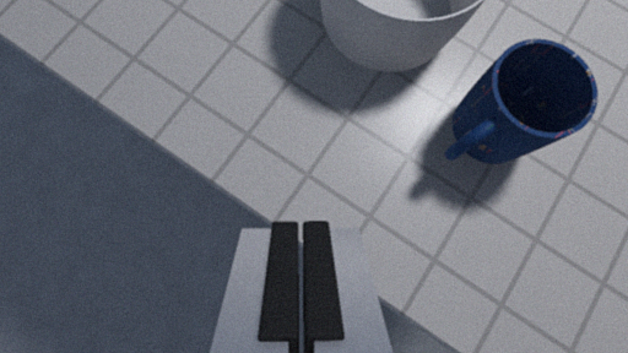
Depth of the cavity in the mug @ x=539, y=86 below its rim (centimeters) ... 7
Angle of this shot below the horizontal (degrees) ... 76
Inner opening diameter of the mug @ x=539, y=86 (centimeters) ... 6
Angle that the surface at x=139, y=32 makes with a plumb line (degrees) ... 90
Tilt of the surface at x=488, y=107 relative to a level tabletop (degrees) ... 89
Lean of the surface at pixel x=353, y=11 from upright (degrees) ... 2
